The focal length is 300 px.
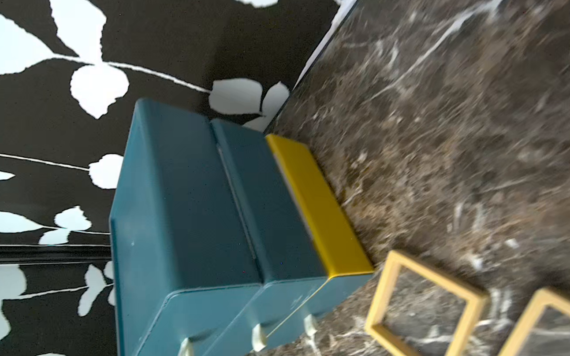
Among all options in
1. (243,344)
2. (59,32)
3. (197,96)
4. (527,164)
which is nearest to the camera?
(527,164)

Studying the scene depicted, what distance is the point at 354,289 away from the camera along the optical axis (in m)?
0.336

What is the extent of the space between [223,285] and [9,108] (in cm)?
42.2

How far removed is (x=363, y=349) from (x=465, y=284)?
143mm

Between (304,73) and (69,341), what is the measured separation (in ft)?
2.358

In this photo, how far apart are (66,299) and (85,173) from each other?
0.331 meters

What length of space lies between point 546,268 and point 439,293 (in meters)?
0.086

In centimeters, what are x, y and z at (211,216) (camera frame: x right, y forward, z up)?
(-6.1, 25.0, -3.2)

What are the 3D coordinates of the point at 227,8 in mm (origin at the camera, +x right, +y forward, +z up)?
(-69, 393, 188)

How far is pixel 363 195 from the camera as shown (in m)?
0.353

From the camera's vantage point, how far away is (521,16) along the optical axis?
9.98 inches

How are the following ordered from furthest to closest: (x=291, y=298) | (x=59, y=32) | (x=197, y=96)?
(x=197, y=96), (x=59, y=32), (x=291, y=298)

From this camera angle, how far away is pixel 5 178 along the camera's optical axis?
0.514 meters

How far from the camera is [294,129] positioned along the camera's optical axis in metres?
0.477

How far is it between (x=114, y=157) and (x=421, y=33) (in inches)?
19.68

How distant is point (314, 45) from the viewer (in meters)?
0.461

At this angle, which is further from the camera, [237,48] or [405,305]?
[237,48]

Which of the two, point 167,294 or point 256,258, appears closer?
point 167,294

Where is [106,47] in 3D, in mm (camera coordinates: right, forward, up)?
(-219, 397, 146)

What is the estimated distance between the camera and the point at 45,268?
69.1 cm

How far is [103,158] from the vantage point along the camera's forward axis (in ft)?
1.753

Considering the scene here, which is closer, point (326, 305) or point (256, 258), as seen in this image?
point (256, 258)

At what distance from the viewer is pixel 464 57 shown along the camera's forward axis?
11.22 inches
